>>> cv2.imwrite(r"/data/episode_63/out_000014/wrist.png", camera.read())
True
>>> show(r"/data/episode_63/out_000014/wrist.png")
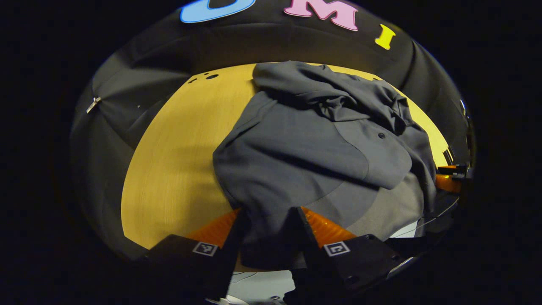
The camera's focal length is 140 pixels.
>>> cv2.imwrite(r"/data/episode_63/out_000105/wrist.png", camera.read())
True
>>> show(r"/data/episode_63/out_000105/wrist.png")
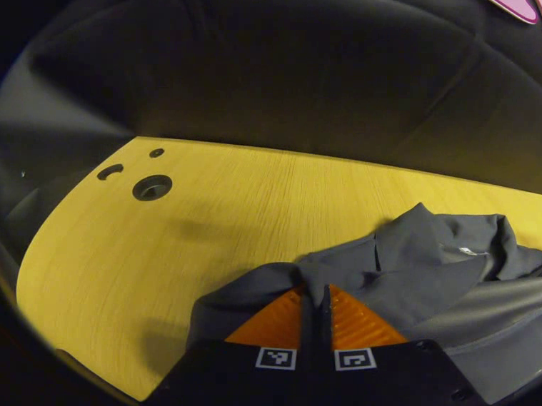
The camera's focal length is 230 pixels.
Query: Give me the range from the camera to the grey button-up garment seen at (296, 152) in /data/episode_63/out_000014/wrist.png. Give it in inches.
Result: 7 inches
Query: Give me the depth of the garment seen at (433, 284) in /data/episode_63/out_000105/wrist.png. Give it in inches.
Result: 6 inches
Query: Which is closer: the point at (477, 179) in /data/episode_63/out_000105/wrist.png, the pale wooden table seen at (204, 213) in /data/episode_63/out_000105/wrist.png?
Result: The pale wooden table seen at (204, 213) in /data/episode_63/out_000105/wrist.png
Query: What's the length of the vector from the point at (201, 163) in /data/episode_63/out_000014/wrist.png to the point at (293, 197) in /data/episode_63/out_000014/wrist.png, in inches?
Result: 6 inches
